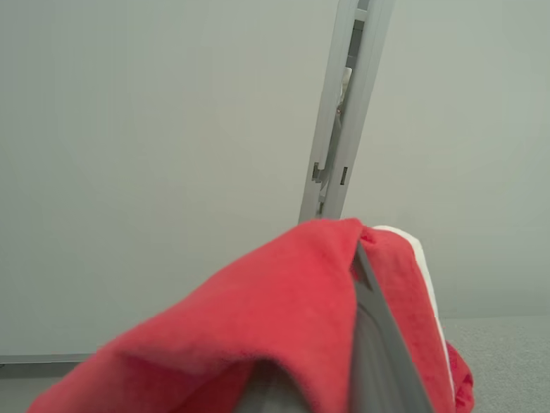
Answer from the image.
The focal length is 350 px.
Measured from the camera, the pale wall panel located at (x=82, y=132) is 54.7 centimeters away.
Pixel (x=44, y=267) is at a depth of 62.2 centimeters.
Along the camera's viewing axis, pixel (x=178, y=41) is 50.6 centimeters out.
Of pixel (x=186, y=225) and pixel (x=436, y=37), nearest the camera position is pixel (x=436, y=37).
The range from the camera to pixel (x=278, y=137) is 59.1 centimeters.
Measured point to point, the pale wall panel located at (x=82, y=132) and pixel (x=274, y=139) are 28.5 centimeters apart.
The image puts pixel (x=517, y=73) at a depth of 56.0 centimeters.
